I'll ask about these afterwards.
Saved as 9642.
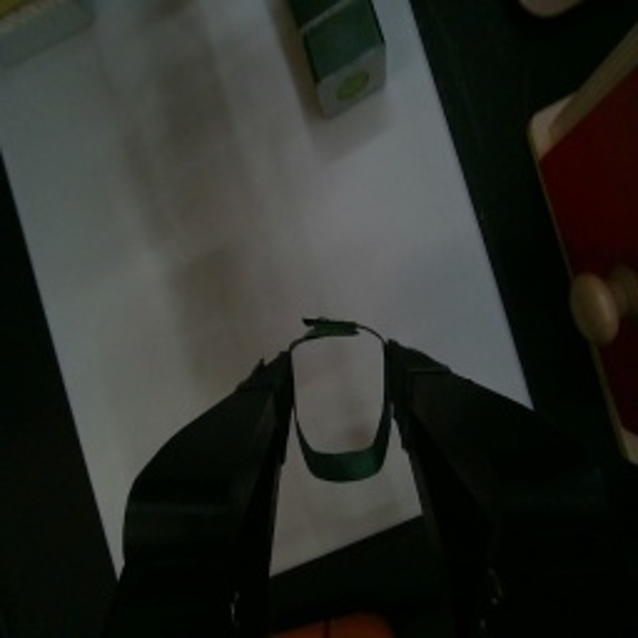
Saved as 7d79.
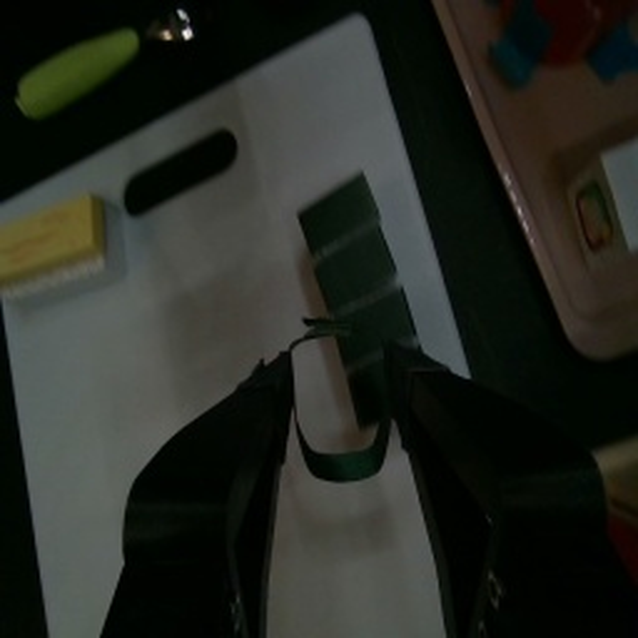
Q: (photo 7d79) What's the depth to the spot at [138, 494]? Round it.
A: 3 inches
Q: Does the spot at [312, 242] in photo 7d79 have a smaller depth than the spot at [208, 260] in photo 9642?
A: Yes
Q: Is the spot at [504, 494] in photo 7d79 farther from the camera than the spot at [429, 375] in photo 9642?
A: No
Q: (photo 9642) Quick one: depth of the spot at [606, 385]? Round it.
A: 8 inches
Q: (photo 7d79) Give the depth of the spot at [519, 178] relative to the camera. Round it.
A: 8 inches
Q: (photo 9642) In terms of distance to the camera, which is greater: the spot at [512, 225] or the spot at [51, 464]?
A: The spot at [51, 464]
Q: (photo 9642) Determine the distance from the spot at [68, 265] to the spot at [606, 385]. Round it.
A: 13 inches
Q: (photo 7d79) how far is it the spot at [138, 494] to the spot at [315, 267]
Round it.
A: 5 inches
